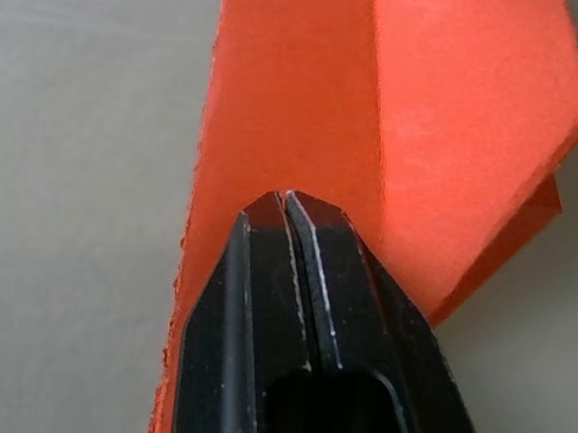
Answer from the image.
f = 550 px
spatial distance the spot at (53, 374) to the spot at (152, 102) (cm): 5.8
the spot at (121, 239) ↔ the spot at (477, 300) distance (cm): 6.5
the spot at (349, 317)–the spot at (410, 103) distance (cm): 5.7
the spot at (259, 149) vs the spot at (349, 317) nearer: spot at (349, 317)
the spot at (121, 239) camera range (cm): 10.1
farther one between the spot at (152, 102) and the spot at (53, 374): spot at (152, 102)
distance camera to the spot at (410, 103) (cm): 10.7
